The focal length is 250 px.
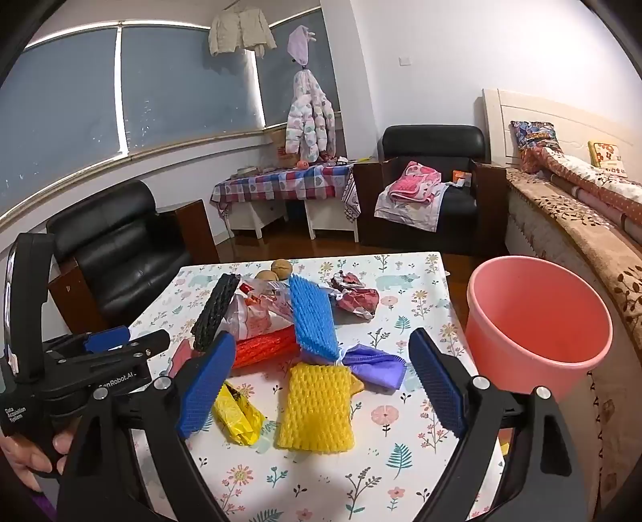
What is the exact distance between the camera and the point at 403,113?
65.60 inches

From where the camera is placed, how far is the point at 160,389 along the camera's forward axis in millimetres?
63

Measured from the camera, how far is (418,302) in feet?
1.01

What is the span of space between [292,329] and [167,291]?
328 millimetres

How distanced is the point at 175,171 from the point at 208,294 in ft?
5.68

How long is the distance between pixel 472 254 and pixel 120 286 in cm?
184.3

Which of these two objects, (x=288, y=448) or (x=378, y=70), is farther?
(x=378, y=70)

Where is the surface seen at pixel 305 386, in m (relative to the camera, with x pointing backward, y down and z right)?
(-0.194, 0.104, -0.015)

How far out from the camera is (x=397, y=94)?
1.61 m

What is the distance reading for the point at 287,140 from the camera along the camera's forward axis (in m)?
1.65

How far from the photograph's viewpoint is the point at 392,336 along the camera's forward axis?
0.27 metres

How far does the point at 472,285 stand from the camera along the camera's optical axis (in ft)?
0.83

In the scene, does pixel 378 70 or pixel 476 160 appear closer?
pixel 476 160

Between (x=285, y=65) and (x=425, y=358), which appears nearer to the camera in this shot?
(x=425, y=358)

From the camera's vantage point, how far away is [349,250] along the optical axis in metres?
1.60

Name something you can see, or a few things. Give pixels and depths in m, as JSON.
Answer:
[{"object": "worktop", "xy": [401, 442], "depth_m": 0.151}]

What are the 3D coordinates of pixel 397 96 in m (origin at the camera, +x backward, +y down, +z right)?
(-1.615, -1.376, 0.614)

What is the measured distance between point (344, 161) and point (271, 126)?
1.29m
